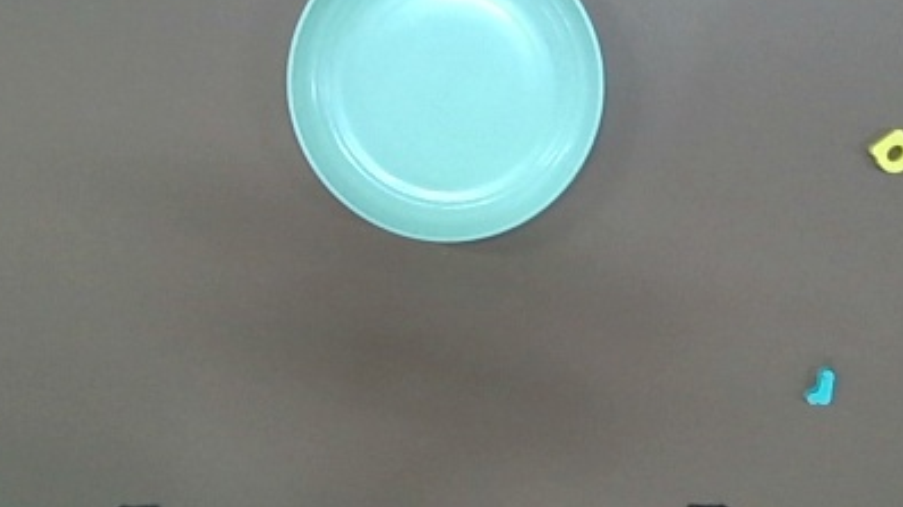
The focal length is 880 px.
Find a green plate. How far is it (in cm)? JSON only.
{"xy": [446, 55], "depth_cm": 56.5}
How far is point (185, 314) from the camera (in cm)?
61.3
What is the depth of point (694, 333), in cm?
60.4
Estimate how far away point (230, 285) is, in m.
0.61
